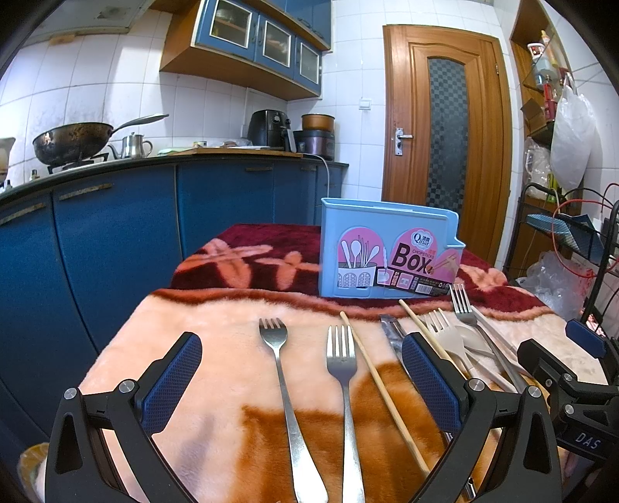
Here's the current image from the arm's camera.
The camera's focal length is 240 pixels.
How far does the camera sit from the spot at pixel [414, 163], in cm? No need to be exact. 124 centimeters.
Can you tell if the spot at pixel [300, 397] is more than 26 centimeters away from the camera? No.
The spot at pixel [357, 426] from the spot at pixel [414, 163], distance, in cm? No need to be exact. 147 centimeters.
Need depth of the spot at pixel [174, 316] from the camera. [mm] 213 millimeters.
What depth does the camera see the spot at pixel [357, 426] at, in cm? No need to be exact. 12 centimeters.
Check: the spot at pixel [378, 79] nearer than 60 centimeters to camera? No.
